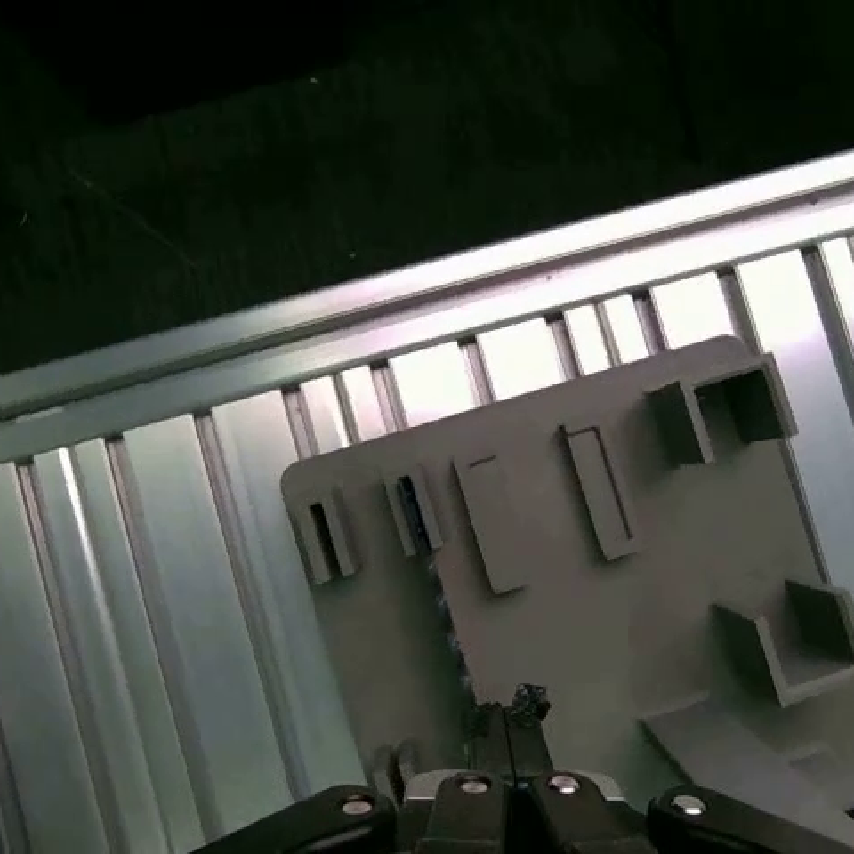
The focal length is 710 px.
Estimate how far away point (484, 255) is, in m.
0.307
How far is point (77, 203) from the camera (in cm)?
111.7
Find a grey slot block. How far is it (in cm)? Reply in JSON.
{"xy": [796, 648], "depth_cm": 28.8}
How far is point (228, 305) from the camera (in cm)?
110.6
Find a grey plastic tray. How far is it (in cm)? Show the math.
Pixel: (593, 538)
Opposite edges: (351, 713), (822, 574)
Apparent span = sqrt((822 - 351)**2 + (713 - 574)**2) = 491 px
Real span ~ 20.7 cm
Depth = focal length * real span / apparent span = 710 * 20.7 / 491 = 29.9 cm
